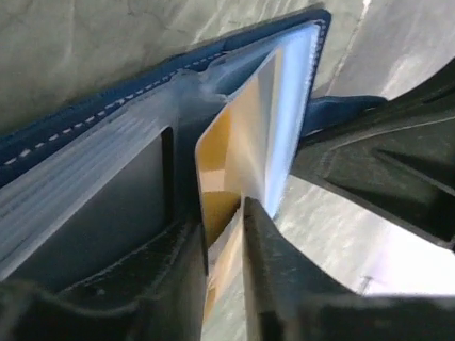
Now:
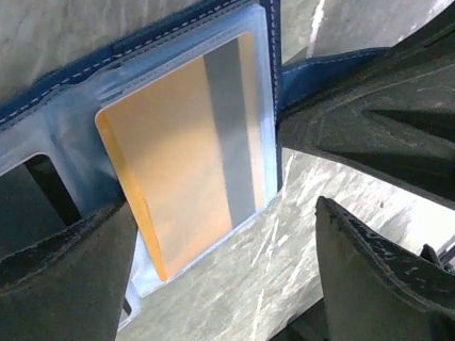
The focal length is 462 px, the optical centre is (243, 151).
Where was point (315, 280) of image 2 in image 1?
out of view
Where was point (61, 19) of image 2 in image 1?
out of view
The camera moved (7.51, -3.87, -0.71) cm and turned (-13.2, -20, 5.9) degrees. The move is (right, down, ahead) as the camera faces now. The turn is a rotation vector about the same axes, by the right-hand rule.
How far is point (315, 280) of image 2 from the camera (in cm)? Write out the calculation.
Same point in image 1: out of view, so can't triangulate
Depth ≈ 32.9 cm
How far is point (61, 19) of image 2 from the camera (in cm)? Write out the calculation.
Same point in image 1: out of view, so can't triangulate
Depth ≈ 10.8 cm
